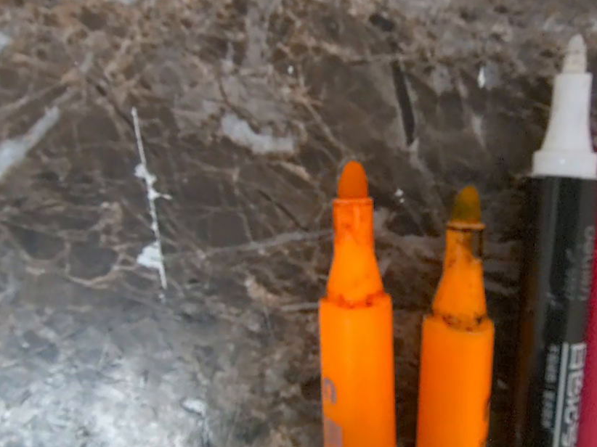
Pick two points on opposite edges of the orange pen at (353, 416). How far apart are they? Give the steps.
Physical size ≈ 1.5 cm
Edge pixels: (323, 417), (394, 415)
Size in pixels = √((394 − 323)² + (417 − 415)²) = 71 px
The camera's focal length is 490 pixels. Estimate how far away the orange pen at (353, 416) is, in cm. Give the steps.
Depth = focal length × physical size ÷ size in pixels = 490 × 1.5 ÷ 71 = 10.4 cm
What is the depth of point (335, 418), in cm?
9.8
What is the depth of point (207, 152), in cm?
10.1
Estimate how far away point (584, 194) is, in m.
0.10
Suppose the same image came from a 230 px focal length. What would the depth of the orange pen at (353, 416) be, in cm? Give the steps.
Depth = focal length × physical size ÷ size in pixels = 230 × 1.5 ÷ 71 = 4.9 cm
